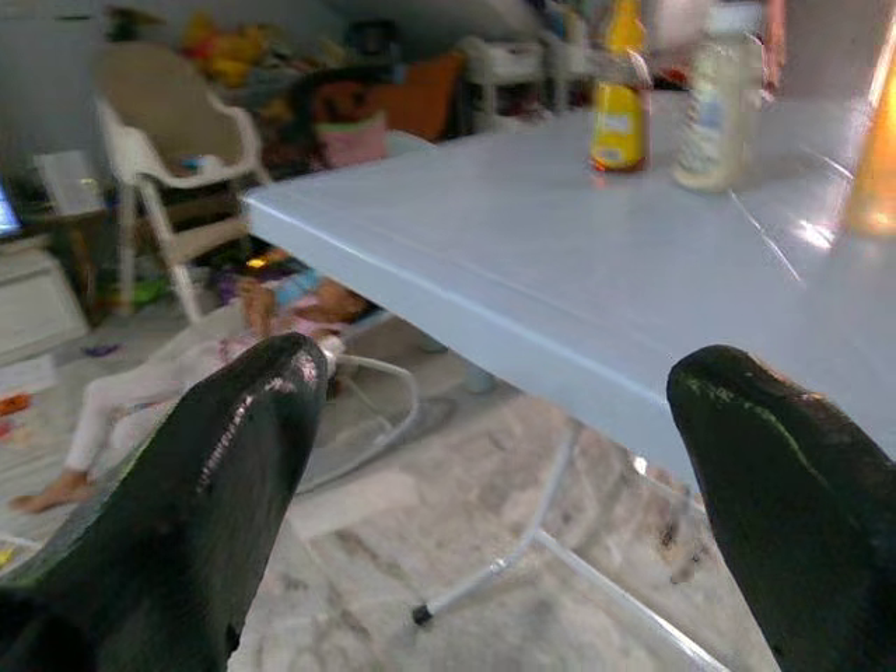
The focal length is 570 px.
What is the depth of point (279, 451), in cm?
8.3
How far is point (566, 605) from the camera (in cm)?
94.7
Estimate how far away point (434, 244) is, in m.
0.455
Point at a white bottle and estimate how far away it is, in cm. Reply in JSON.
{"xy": [725, 77], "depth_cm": 46.1}
